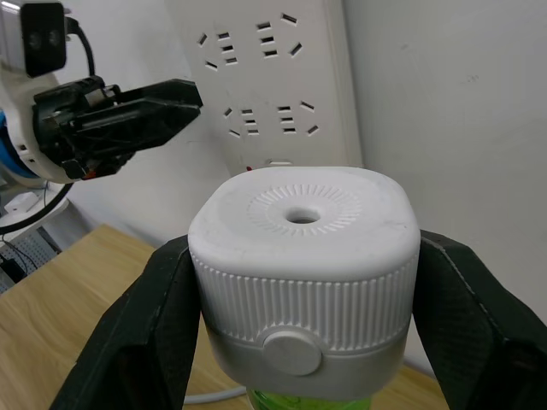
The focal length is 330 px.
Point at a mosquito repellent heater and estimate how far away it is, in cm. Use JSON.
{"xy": [302, 255], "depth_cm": 6.9}
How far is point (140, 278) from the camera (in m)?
0.073
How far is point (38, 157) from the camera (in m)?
0.199
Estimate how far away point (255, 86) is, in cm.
16.7
